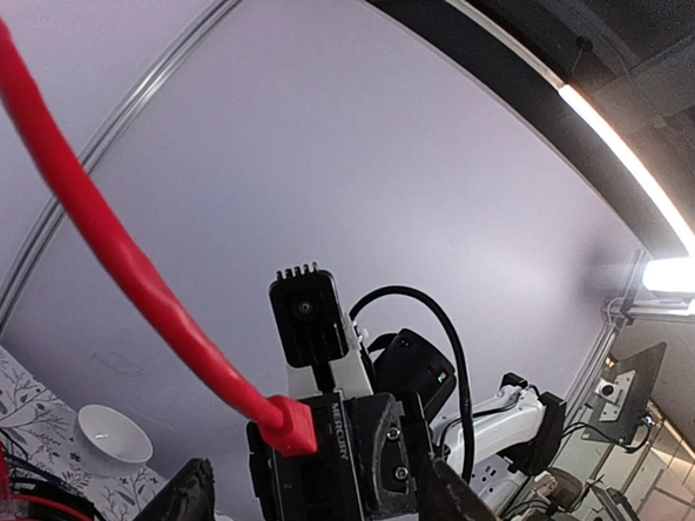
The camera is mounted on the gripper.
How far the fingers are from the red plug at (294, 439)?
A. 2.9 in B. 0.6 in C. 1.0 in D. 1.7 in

B.

